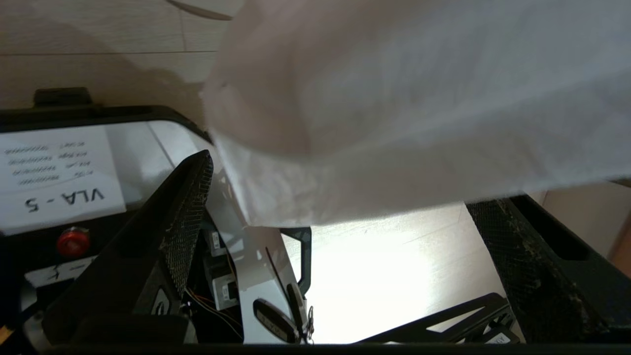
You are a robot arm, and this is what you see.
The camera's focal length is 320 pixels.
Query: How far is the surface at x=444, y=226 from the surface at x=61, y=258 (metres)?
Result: about 1.089 m
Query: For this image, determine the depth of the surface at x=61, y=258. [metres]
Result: about 0.342 m
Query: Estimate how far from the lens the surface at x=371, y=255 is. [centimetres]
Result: about 103.8 cm
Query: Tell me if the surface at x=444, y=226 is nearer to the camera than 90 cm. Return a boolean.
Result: false
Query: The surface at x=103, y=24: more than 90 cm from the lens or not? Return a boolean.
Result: false
